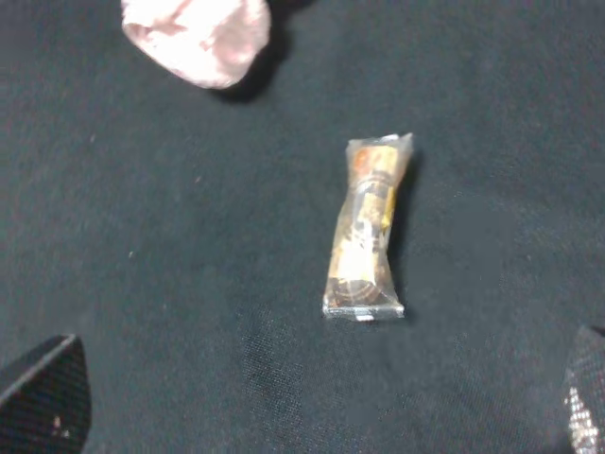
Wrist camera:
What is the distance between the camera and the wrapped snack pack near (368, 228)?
0.384 m
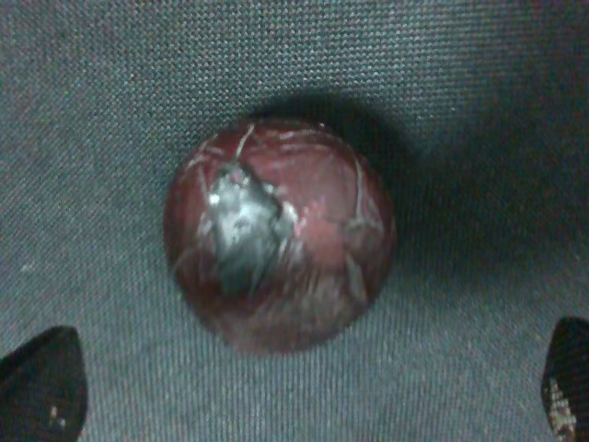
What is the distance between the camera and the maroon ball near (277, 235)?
0.119 m
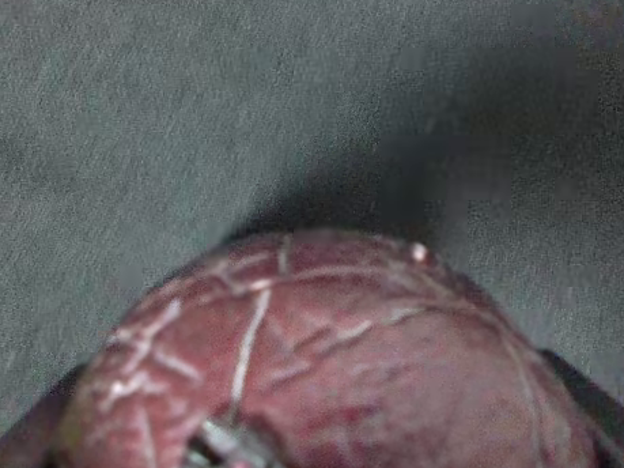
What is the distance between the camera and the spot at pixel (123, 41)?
0.254 m
